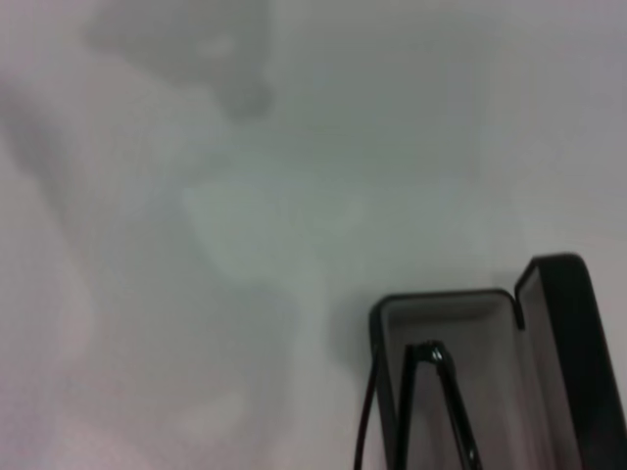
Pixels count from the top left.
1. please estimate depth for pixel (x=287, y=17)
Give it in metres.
0.325
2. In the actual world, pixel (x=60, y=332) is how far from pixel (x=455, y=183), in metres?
0.206
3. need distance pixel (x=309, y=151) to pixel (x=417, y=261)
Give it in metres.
0.079
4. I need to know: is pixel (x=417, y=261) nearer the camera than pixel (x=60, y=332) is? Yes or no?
no
